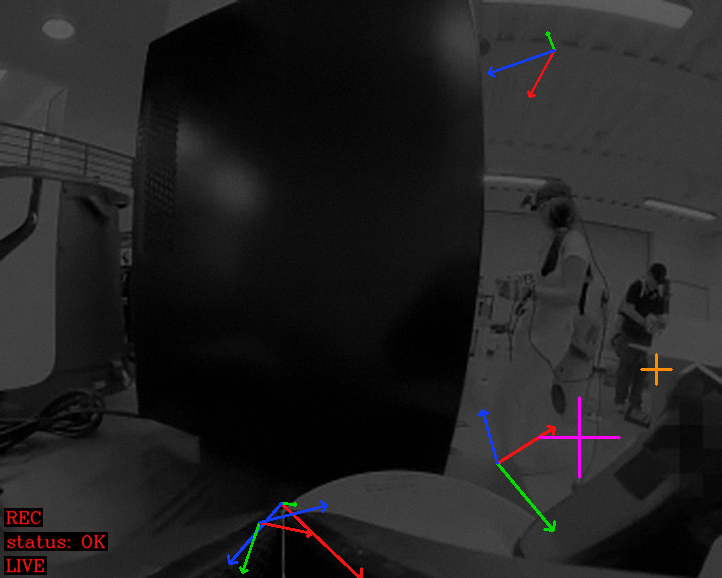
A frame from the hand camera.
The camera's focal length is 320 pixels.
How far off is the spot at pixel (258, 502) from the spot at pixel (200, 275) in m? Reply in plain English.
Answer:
About 0.240 meters, straight-line.
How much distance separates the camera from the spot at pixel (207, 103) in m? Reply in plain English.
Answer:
It's about 0.322 meters away.
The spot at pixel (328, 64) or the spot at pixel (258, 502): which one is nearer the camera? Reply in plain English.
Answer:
The spot at pixel (258, 502), it seems.
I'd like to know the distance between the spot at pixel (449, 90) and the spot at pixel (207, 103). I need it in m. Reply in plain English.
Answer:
It comes to 0.251 meters.
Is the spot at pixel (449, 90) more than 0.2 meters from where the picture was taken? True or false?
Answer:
True.
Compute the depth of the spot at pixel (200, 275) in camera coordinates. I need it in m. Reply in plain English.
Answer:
0.312 meters, roughly.
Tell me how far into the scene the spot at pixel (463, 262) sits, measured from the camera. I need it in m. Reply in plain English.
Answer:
I'd estimate 0.284 meters.
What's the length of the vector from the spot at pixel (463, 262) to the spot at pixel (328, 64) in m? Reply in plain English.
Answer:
About 0.236 meters.
